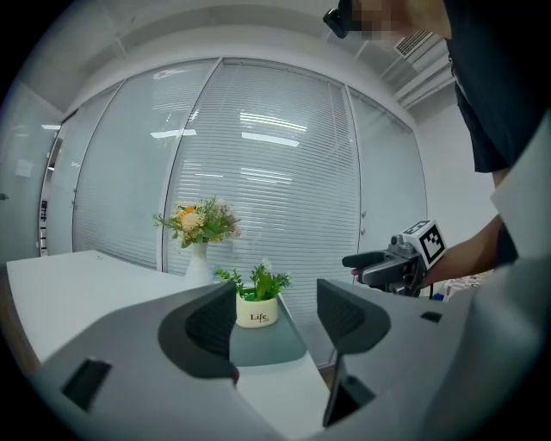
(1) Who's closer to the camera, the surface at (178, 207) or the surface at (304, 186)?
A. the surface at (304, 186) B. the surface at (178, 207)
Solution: B.
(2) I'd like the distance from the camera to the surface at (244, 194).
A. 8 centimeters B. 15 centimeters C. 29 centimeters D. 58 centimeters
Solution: D.
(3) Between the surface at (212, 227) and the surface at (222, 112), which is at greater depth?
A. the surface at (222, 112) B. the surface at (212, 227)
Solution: A.
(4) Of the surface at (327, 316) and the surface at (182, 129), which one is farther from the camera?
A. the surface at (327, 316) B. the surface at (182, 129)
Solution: B.
